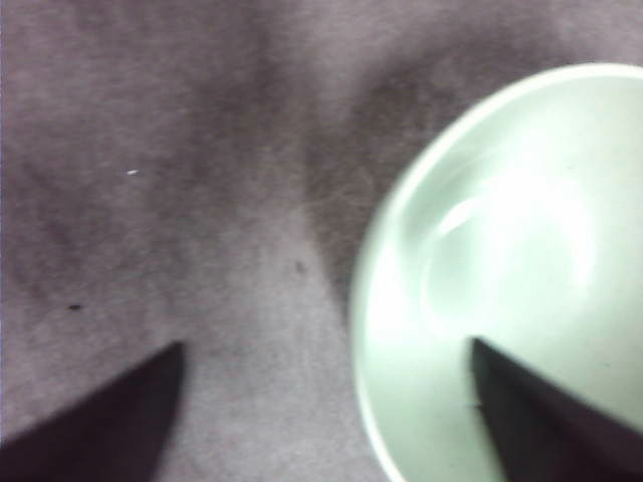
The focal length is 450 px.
Is the green bowl at (522, 270) located at the right of the gripper, in this picture? Answer yes or no.
yes
How much approach distance remains between the fingertips and the green bowl at (522, 270) (centimeters)? Answer in a sentence.
The gripper's remaining advance to be level with the green bowl at (522, 270) is 5 cm.
